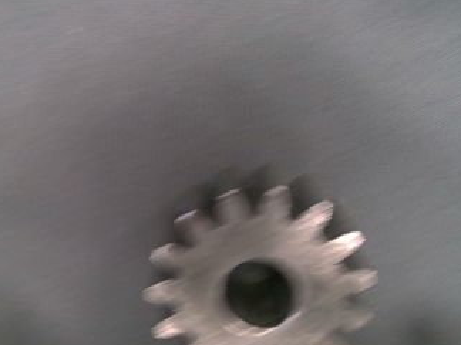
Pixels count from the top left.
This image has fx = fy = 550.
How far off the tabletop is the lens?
0.121 m
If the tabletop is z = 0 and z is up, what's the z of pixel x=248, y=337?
0.021 m
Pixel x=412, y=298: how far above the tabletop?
0.000 m
